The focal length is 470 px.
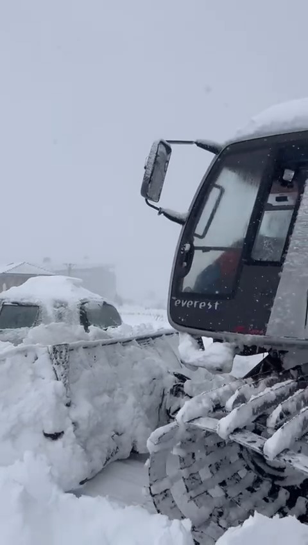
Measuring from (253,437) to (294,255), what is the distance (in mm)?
1342

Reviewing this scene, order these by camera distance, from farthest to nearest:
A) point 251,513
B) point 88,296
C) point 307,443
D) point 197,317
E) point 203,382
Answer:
1. point 88,296
2. point 203,382
3. point 197,317
4. point 251,513
5. point 307,443

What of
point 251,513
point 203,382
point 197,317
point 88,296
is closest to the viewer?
point 251,513

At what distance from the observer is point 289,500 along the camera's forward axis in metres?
3.11

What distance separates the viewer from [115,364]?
420 centimetres

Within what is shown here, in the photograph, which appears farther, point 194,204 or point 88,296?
point 88,296

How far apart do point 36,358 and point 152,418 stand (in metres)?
1.20

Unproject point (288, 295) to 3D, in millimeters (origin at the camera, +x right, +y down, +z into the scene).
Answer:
(861, 146, 3033)

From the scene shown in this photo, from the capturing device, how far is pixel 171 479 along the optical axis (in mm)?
2670

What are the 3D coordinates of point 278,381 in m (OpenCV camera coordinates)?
(0.78, 0.68, 2.97)

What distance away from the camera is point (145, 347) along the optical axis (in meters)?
4.93

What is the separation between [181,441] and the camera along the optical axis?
2.66 m

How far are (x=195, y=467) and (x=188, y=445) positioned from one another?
5.7 inches

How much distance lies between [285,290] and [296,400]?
0.82 m

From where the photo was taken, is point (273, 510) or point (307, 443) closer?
point (307, 443)

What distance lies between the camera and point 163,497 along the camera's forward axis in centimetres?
265

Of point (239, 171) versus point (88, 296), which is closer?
point (239, 171)

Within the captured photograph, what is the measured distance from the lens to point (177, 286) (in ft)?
12.3

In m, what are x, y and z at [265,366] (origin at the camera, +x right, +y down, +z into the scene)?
(0.87, 0.73, 3.72)

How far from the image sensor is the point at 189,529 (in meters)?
2.32

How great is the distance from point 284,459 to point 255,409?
0.36 metres

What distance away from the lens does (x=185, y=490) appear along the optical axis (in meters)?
2.64

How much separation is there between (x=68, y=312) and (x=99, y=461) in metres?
5.13
